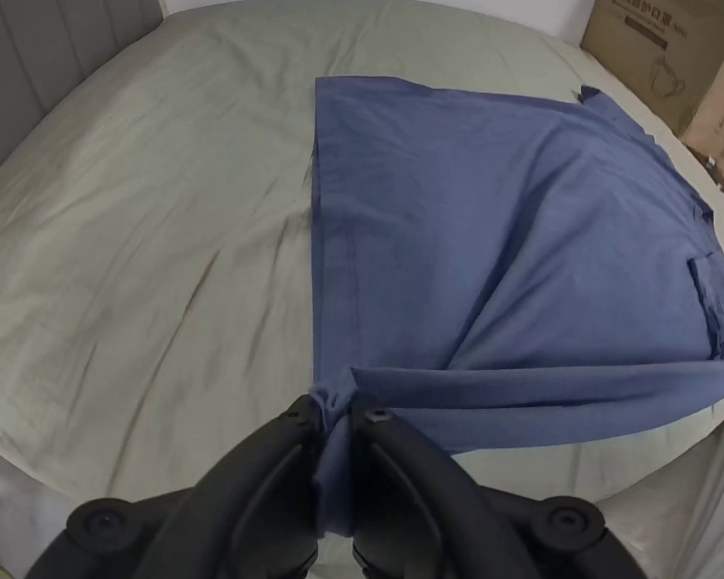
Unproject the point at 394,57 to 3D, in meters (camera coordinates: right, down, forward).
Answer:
(0.057, -0.349, 0.393)

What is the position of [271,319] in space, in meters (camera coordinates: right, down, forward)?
(-0.054, 0.019, 0.185)

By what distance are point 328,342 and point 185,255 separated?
4.69 inches

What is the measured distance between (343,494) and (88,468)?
0.541 ft

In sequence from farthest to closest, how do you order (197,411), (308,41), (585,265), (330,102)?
1. (308,41)
2. (330,102)
3. (585,265)
4. (197,411)

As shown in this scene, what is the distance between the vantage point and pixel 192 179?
235mm

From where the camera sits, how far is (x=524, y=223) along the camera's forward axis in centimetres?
23.1

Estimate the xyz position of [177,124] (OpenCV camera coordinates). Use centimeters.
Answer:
(-20.1, -18.2, 27.6)

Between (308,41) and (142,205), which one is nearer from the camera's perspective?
(142,205)

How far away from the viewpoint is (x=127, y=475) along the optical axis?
12.5 cm

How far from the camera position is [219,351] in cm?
17.0

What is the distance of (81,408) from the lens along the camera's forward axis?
137mm

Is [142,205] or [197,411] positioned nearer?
[197,411]

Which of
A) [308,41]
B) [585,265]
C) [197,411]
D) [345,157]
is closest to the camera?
[197,411]

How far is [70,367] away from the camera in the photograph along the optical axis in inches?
5.79

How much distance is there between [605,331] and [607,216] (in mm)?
123

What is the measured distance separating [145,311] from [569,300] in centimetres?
29.1

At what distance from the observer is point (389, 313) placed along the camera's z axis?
192 millimetres

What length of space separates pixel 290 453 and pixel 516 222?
0.23 metres

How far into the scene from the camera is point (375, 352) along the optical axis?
0.589 feet

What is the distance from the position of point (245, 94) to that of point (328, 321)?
301mm

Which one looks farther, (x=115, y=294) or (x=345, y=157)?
(x=345, y=157)

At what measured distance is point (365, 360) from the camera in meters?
0.18
